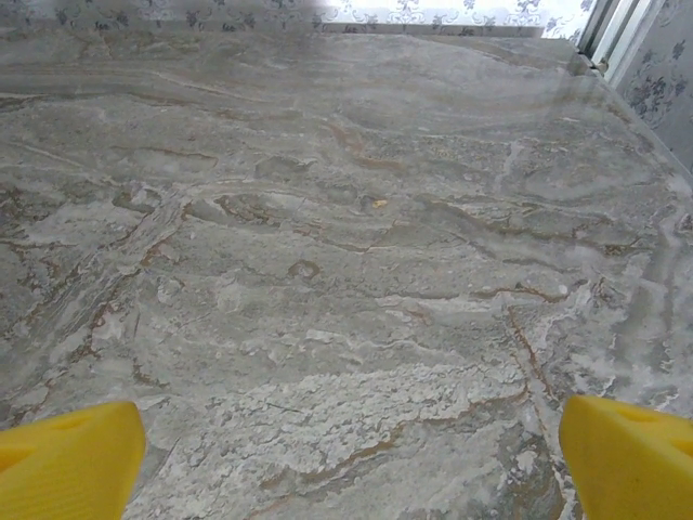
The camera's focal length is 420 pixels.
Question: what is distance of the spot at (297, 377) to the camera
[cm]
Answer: Approx. 16.8 centimetres.

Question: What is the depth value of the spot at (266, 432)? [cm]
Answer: Approx. 15.4 centimetres.

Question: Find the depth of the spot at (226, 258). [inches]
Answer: Approx. 8.1 inches.

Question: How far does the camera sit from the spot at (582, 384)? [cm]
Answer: Approx. 17.0 centimetres.

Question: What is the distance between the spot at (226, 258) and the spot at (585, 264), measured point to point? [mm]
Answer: Approx. 178 millimetres.

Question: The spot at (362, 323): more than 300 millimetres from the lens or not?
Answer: No.

